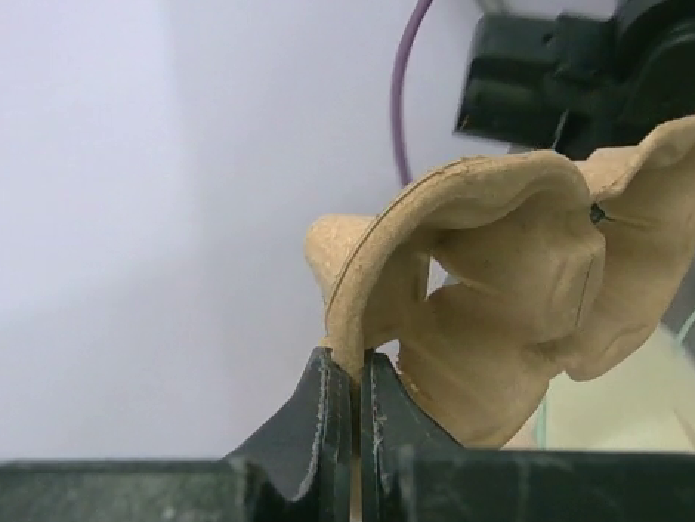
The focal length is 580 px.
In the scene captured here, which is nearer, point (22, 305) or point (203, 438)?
point (22, 305)

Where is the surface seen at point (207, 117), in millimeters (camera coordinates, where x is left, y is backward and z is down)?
(160, -681, -165)

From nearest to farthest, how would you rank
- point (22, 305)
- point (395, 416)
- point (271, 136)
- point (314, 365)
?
point (395, 416), point (314, 365), point (22, 305), point (271, 136)

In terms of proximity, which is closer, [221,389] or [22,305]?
[22,305]

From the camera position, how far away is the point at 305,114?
75.7cm

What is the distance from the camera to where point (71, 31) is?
1.928ft

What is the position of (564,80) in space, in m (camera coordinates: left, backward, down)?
(-0.114, -0.305, -0.095)

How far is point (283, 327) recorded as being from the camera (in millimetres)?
772

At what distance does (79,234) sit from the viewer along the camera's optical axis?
612mm

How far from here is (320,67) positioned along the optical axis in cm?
76.1

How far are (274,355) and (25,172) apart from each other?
1.179 feet

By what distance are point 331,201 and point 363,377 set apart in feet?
2.24

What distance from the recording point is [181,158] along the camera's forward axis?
66.7 centimetres

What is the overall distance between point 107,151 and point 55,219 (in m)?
0.09

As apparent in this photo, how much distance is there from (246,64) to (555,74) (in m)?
0.48

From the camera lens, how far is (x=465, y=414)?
17.9cm

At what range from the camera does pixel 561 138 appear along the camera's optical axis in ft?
1.10

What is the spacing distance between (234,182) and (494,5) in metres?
0.52

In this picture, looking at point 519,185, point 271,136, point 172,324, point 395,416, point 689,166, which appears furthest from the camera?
point 271,136

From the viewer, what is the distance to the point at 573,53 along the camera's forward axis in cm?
30.3

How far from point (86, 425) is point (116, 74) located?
0.38 m

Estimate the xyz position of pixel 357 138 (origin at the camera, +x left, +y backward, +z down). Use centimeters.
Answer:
(-1.4, -80.9, -16.8)

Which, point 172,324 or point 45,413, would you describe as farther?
point 172,324
